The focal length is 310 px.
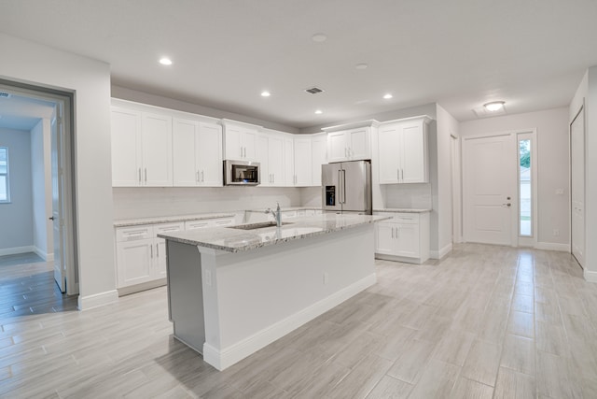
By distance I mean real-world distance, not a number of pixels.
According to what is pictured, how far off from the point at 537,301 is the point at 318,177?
4.22 metres

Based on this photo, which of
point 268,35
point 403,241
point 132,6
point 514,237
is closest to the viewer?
point 132,6

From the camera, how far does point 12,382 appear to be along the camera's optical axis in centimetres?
206

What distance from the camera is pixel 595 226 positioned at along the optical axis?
3.94 metres

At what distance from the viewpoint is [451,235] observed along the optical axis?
21.9 ft

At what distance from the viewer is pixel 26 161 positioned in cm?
669

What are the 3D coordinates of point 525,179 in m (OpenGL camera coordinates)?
(4.65, 0.40, -6.32)

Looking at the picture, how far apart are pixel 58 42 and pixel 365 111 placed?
4.65m

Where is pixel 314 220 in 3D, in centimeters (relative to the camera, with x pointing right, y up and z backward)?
(19, -24, -362)

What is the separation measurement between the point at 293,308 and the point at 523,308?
7.84 ft

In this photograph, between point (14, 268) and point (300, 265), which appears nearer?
point (300, 265)

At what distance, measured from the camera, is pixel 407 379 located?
2.03 meters

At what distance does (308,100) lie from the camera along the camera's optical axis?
5090mm

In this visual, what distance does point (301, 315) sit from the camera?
2.87m

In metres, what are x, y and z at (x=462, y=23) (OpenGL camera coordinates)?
(1.47, 1.58, -2.78)

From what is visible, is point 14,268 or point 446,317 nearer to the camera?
point 446,317

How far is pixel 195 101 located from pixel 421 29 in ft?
11.7

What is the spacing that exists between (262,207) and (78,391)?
182 inches

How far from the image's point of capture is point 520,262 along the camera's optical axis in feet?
16.7

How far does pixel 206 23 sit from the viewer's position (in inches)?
107

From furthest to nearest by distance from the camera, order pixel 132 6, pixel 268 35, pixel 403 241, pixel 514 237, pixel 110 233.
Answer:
1. pixel 514 237
2. pixel 403 241
3. pixel 110 233
4. pixel 268 35
5. pixel 132 6

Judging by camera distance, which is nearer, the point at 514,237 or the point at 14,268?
the point at 14,268

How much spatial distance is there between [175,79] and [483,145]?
20.6 ft
